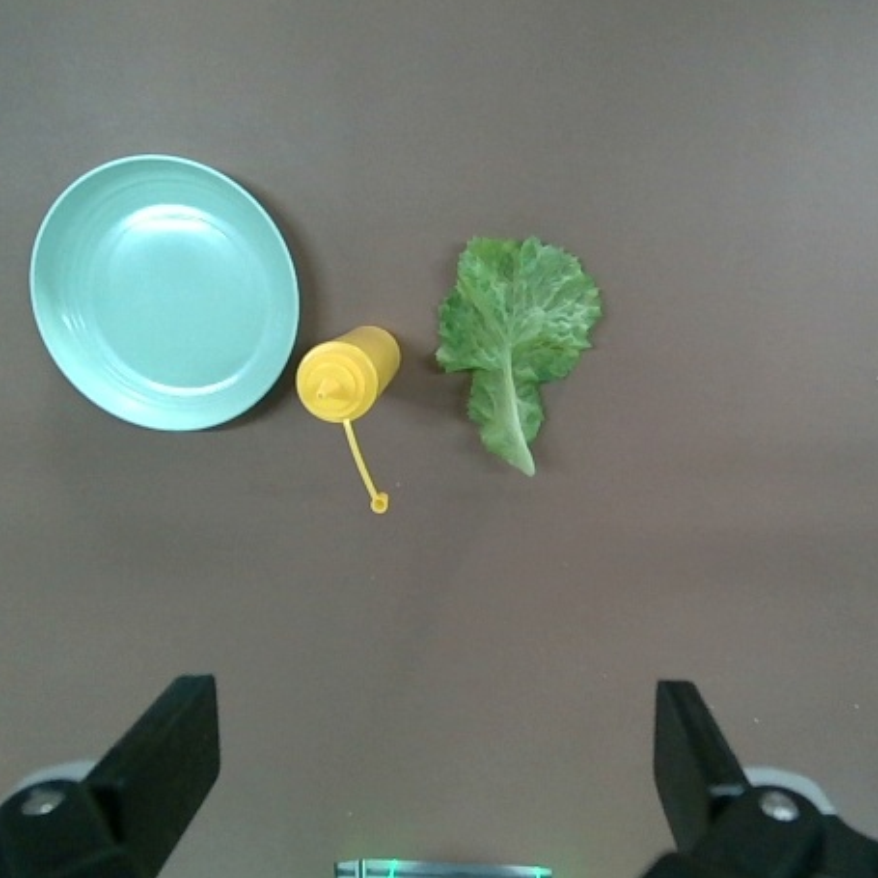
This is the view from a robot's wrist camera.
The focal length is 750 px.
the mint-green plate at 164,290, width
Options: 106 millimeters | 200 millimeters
200 millimeters
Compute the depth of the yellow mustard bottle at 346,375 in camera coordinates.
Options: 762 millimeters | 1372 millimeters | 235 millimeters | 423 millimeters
423 millimeters
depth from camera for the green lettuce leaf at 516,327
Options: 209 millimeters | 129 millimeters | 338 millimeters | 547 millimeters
547 millimeters
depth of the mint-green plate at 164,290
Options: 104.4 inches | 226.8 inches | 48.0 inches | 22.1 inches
22.1 inches
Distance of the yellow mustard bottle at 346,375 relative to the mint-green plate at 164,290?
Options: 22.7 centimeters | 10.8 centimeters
22.7 centimeters
